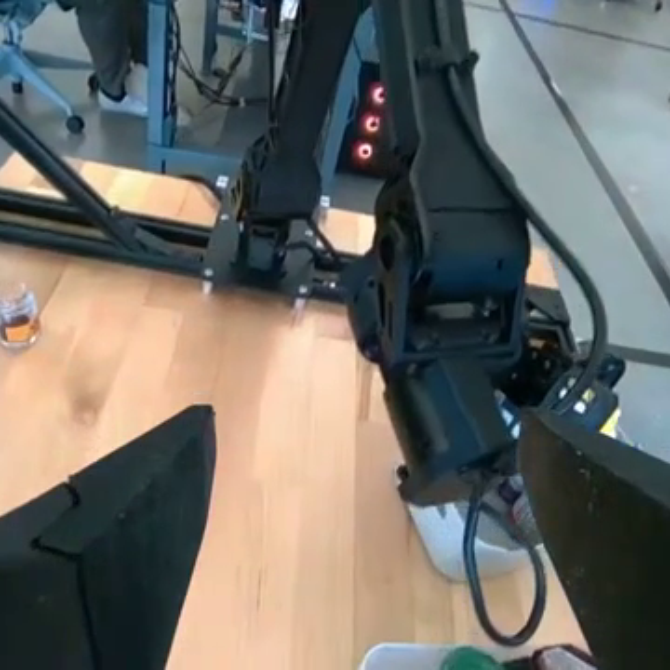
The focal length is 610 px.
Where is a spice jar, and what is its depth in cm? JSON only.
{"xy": [12, 300], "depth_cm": 55.1}
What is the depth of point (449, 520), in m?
0.465
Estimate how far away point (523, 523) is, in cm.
45.8
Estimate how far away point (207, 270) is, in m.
0.674
